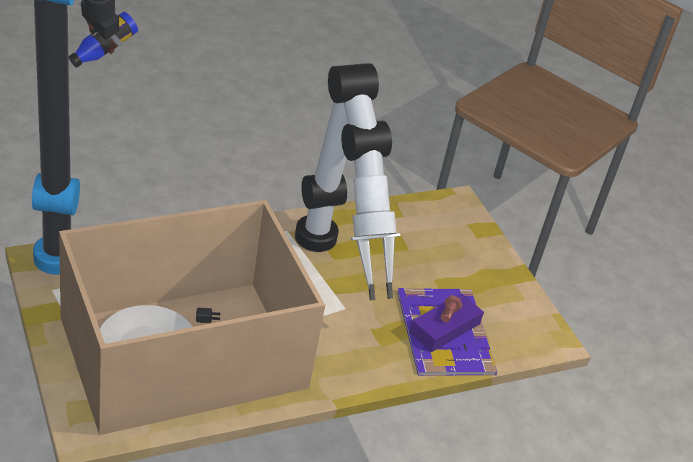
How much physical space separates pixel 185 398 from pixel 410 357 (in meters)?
0.474

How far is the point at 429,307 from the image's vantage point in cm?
236.1

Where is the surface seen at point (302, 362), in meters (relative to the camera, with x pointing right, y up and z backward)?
(-0.080, -0.242, -2.096)

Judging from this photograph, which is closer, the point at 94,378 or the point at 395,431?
the point at 94,378

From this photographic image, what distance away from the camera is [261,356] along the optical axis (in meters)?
2.038

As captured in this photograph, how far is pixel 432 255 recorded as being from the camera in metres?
2.504

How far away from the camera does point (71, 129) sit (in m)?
3.797

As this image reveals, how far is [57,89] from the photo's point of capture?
79.09 inches

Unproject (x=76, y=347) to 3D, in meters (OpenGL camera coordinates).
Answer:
(-0.490, -0.212, -2.075)

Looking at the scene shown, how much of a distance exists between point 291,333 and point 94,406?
0.365 m

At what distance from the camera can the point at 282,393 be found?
213.3cm

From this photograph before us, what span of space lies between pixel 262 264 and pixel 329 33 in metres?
2.411

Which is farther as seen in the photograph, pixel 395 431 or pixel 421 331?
pixel 395 431

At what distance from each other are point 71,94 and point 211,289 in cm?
187.7

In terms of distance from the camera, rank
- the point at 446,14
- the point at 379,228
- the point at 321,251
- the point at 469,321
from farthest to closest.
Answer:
the point at 446,14
the point at 321,251
the point at 469,321
the point at 379,228

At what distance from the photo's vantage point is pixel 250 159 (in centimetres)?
382.0

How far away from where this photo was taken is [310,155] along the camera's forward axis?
3889 mm

